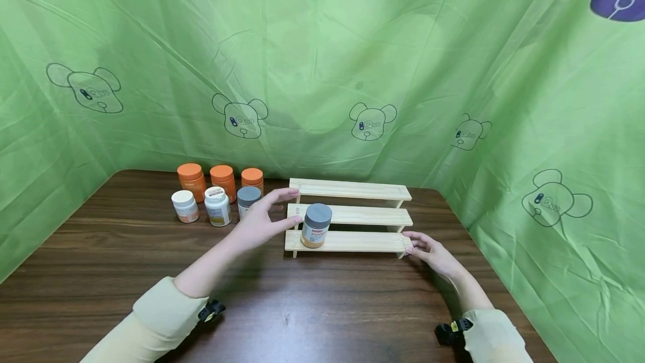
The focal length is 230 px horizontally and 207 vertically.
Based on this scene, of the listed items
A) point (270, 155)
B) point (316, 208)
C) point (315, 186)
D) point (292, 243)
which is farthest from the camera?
point (270, 155)

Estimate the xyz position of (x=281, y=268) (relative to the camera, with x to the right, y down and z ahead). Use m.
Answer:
(-0.092, 0.209, 0.503)

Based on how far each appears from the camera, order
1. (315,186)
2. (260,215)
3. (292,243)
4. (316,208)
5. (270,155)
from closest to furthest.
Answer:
1. (260,215)
2. (316,208)
3. (292,243)
4. (315,186)
5. (270,155)

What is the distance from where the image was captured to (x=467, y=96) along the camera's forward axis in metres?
0.594

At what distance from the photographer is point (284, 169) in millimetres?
681

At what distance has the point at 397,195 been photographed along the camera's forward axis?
57.6cm

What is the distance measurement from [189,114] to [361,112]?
15.85 inches

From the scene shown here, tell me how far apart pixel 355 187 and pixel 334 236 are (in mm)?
143

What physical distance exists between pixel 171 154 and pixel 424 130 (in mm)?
686

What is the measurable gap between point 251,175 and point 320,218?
233 millimetres

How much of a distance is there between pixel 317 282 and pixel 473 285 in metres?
0.300

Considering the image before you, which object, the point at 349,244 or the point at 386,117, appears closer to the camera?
the point at 349,244

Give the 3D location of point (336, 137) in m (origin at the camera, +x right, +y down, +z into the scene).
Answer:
(0.032, -0.126, 0.612)

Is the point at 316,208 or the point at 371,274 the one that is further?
the point at 371,274

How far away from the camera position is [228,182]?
1.894ft

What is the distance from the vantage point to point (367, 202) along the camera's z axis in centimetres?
63.9

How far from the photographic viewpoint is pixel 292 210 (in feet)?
1.757

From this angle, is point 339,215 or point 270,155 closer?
point 339,215

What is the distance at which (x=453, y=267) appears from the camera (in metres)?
0.471

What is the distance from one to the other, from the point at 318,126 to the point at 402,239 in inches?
14.38

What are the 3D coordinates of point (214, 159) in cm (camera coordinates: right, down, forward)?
(-29.7, -6.5, 63.6)

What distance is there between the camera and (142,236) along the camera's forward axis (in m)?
0.513

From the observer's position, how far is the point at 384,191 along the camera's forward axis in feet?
1.902
